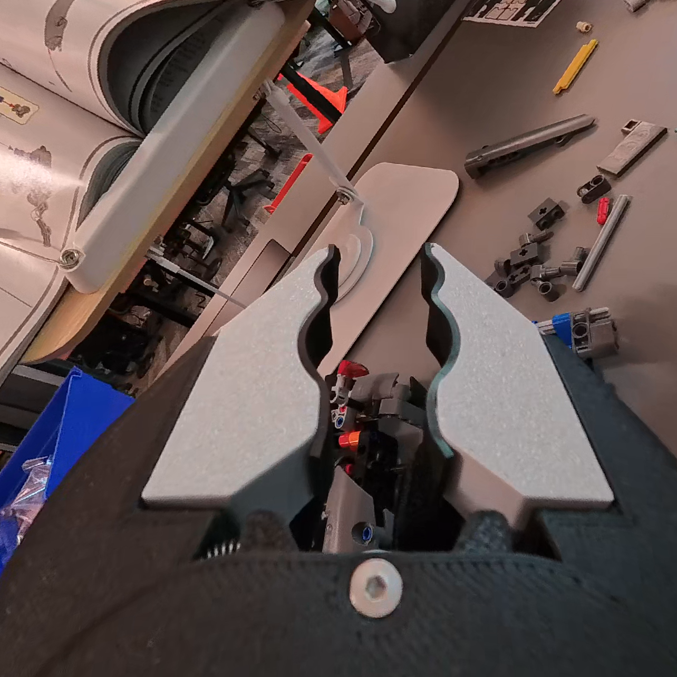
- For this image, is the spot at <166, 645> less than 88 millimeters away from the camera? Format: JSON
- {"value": true}
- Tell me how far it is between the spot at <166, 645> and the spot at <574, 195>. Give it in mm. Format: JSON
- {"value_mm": 256}
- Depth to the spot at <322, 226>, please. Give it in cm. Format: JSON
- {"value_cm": 46.7}
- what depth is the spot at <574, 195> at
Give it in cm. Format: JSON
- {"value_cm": 22.1}
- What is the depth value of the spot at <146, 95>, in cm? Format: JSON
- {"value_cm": 23.8}
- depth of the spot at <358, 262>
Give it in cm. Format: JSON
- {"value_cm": 35.5}
